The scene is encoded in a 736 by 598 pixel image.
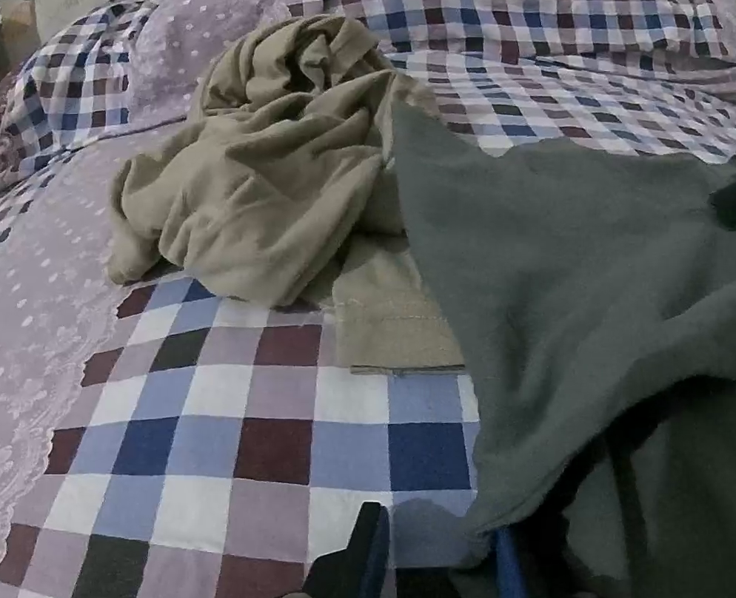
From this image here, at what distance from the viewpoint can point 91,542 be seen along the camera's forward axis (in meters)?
0.109

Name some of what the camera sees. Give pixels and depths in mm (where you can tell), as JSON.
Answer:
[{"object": "grey garment", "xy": [593, 274], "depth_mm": 161}, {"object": "bed", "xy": [238, 452], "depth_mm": 136}, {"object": "crumpled garment", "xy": [267, 186], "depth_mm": 187}, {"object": "shirt", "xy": [630, 304]}]

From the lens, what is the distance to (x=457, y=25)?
532 mm

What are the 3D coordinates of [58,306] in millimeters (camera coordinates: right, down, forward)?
(-192, -8, 237)

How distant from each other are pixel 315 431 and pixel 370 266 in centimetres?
7.5

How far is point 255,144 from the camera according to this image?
0.196 m

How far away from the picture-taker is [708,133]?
0.373 metres

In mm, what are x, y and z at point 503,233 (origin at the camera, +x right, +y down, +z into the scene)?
(53, -28, 178)

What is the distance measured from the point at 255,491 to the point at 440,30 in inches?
23.71

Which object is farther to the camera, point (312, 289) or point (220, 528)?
point (312, 289)

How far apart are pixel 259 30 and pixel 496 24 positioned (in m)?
0.385

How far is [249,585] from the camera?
98 mm

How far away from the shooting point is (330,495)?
0.122 meters

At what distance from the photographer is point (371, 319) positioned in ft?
0.553

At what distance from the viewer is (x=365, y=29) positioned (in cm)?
28.1

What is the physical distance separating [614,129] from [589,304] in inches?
11.61

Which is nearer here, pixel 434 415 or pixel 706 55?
pixel 434 415
